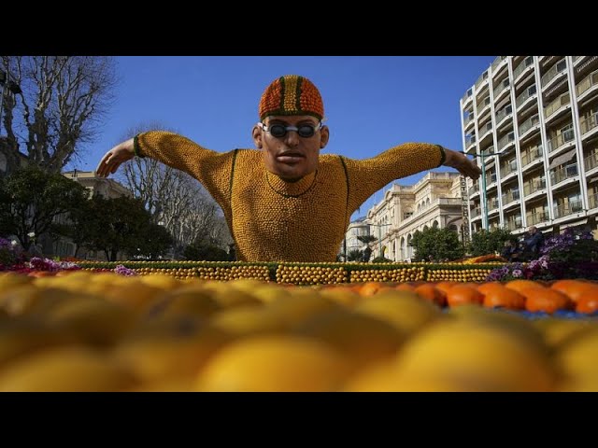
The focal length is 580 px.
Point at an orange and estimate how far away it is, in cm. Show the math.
Location: (546, 300)
Edges: (521, 293), (572, 303)
Apparent size = sqrt((572 - 521)^2 + (303 - 293)^2) = 52 px
Real size ≈ 7.5 cm
Distance = focal length * real size / apparent size = 580 * 7.5 / 52 = 83.7 cm
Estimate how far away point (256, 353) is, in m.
0.641
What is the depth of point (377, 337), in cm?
65.9
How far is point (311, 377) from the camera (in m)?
0.635
